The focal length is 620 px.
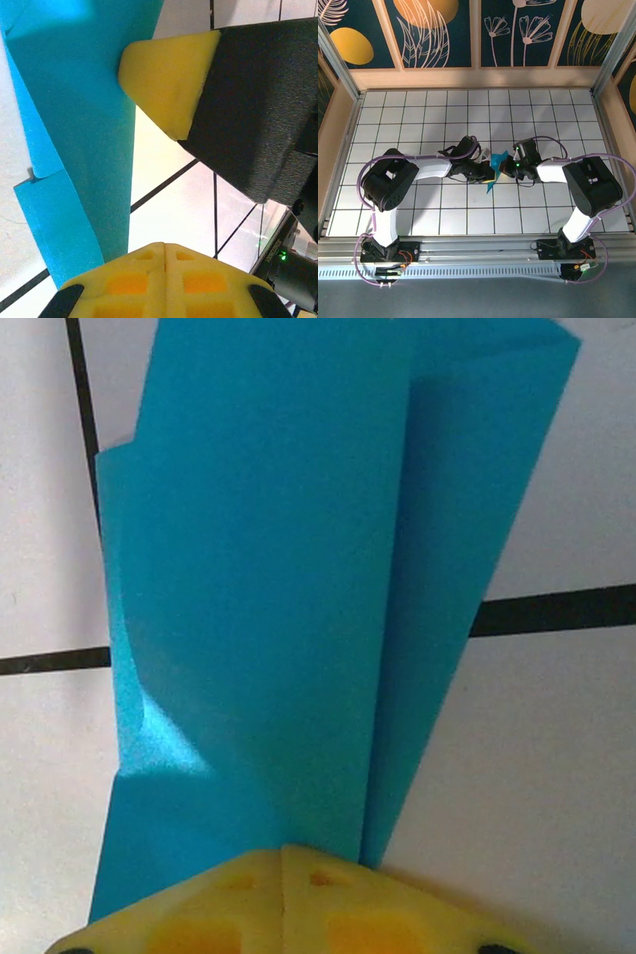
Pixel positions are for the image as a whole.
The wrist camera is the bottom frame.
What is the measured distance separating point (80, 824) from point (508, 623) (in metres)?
0.101

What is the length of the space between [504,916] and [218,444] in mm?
71

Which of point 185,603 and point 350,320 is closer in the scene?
point 350,320

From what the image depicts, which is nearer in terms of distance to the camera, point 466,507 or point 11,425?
point 466,507

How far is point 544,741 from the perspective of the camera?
0.228 ft

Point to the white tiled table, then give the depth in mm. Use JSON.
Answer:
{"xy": [613, 790], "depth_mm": 66}

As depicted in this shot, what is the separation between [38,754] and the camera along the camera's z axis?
0.134 meters

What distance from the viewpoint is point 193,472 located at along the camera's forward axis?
0.088 meters

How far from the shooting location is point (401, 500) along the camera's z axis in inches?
2.96

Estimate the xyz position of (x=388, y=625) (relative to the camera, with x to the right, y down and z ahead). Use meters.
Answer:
(0.009, -0.001, 0.078)

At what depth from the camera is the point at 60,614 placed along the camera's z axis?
0.122 metres

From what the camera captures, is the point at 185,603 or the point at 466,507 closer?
the point at 466,507

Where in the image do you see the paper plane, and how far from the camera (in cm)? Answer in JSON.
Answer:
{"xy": [253, 555], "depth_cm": 8.4}

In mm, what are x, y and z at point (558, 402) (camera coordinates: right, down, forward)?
(24, -23, 64)

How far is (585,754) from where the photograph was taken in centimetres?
6.7

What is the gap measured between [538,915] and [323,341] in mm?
71

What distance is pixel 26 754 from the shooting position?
13.8cm

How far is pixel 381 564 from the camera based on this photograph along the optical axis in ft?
0.246

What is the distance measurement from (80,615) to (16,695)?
0.115 feet
